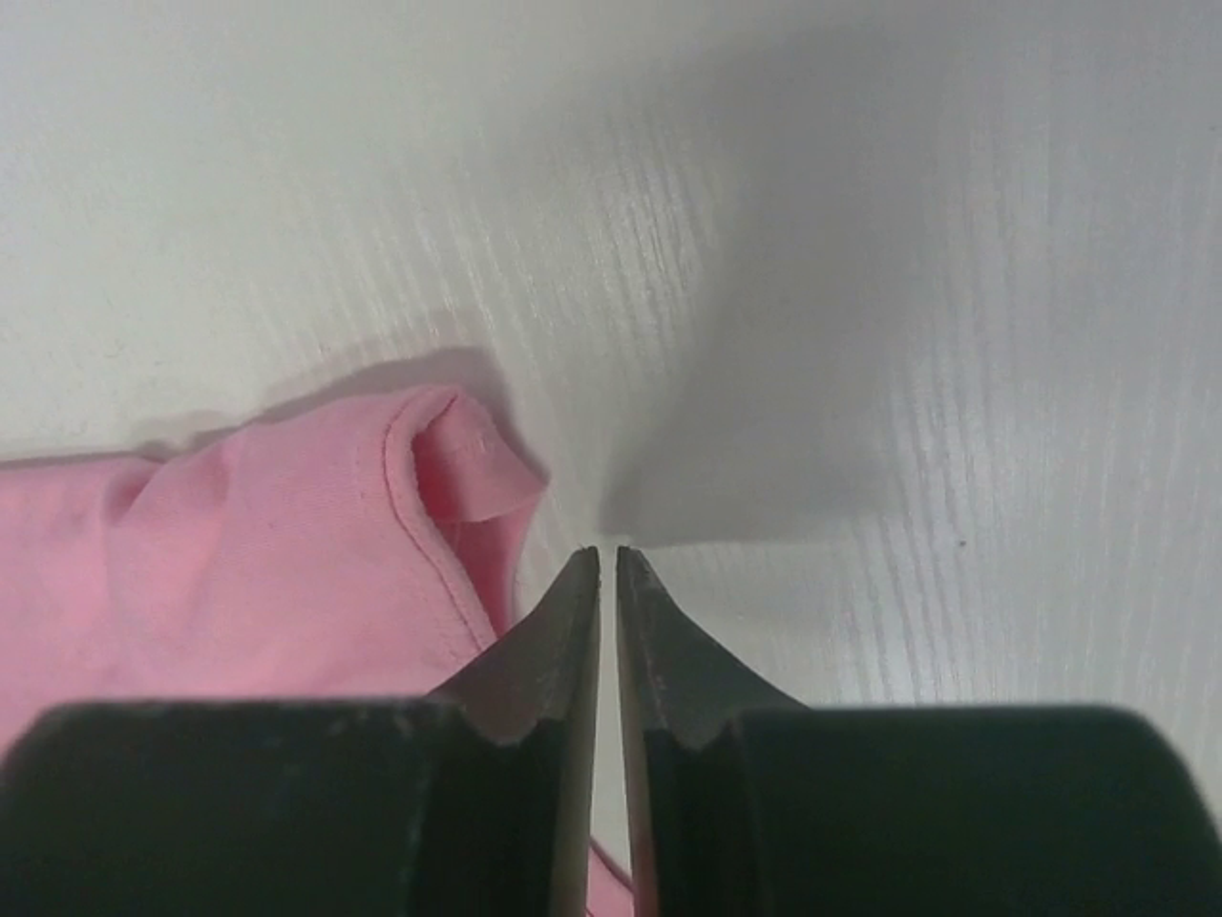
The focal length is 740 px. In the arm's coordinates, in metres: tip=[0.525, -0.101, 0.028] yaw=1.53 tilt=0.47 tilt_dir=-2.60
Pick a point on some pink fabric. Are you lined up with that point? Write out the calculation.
Pink fabric: at (329, 553)
Where the gripper would land: (612, 529)
Error right in the image ~ -0.056 m
Error up in the image ~ -0.003 m
Image right, in the arm's axes = (cos(yaw), sin(yaw)) = (cos(1.53), sin(1.53)) = (0.041, 0.999)
Image up, in the arm's axes = (-sin(yaw), cos(yaw)) = (-0.999, 0.041)
Move = error right * image right + error up * image up = -0.056 * (0.041, 0.999) + (-0.003) * (-0.999, 0.041) = (0.001, -0.056) m
Goal = tip + move = (0.525, -0.101) + (0.001, -0.056) = (0.526, -0.157) m
Distance to move = sqrt(0.001**2 + (-0.056)**2) = 0.056 m
Lined up (within 0.02 m)? 0.056 >= 0.02, so no
